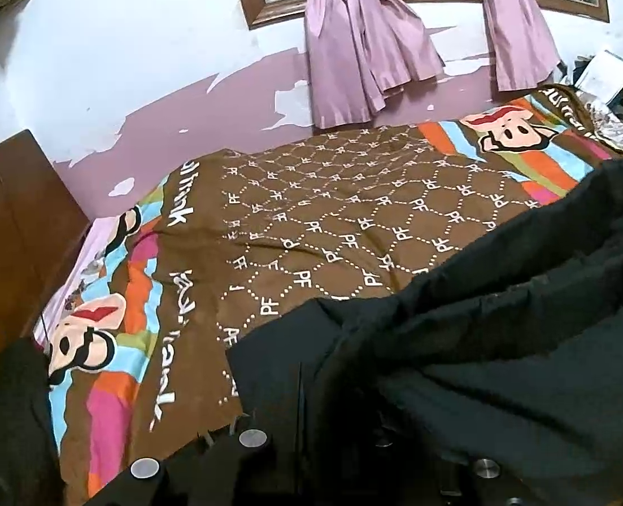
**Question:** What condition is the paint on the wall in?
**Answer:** The paint is peeling, with uneven patches of white and mauve.

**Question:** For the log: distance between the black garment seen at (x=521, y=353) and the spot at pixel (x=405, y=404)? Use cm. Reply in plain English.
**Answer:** The distance separating the black garment seen at (x=521, y=353) and the spot at pixel (x=405, y=404) is roughly 5.9 centimetres.

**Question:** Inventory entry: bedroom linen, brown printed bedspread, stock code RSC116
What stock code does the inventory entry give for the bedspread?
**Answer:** The stock code given is RSC116.

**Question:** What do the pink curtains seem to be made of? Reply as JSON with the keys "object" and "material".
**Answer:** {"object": "pink curtains", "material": "fabric"}

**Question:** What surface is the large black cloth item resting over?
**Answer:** It is over a bed covered with a brown patterned bedspread.

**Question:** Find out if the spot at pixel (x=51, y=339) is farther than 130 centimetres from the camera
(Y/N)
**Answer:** N

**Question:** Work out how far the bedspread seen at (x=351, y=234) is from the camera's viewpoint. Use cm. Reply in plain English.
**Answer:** The camera is separated from the bedspread seen at (x=351, y=234) by 61.1 centimetres.

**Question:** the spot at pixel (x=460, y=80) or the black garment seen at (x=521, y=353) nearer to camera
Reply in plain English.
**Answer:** Measured from the camera, the closer of the spot at pixel (x=460, y=80) and the black garment seen at (x=521, y=353) is the black garment seen at (x=521, y=353).

